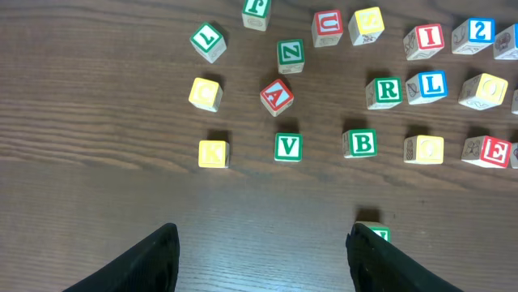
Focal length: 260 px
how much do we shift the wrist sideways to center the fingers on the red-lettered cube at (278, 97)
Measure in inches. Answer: right: 0.8 inches
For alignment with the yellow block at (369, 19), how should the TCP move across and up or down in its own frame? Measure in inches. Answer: right: 5.0 inches and up: 2.8 inches
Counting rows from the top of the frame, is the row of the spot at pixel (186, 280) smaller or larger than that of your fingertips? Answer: larger
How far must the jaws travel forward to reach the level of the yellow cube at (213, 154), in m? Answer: 0.194 meters
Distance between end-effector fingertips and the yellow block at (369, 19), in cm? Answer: 30.8 centimeters
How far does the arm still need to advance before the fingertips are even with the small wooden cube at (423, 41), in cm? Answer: 25.5 centimeters
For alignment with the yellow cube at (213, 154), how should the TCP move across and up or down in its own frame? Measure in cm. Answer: left: 5.4 centimeters and down: 6.8 centimeters
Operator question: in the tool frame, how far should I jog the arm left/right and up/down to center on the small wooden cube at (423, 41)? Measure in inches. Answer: right: 7.5 inches and up: 1.9 inches
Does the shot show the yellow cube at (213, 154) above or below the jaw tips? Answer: above
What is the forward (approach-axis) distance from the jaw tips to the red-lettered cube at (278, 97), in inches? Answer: 8.9 inches
